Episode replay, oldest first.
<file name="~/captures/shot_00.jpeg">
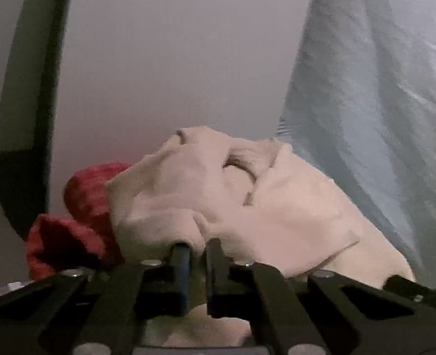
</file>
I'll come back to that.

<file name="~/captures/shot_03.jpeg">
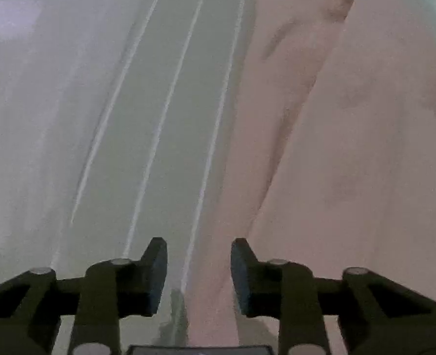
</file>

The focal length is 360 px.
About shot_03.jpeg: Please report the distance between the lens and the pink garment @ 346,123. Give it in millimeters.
283 millimetres.
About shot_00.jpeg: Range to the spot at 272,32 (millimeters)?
555 millimetres.
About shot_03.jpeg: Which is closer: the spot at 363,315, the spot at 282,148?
The spot at 363,315.
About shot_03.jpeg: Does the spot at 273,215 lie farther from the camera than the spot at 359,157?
No.
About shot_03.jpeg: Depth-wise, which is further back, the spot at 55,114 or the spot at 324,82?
The spot at 324,82.
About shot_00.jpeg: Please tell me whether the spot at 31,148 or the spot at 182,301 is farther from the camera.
The spot at 31,148.
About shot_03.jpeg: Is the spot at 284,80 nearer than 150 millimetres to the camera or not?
No.
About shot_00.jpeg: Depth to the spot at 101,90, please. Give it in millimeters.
426 millimetres.
